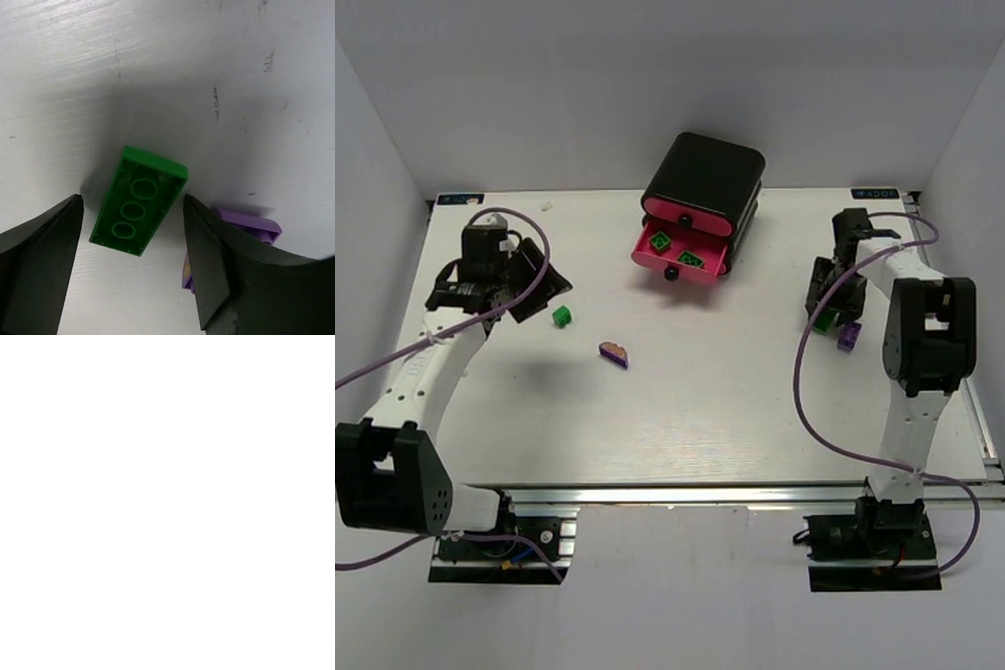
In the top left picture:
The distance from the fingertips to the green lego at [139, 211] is 0.4 inches.
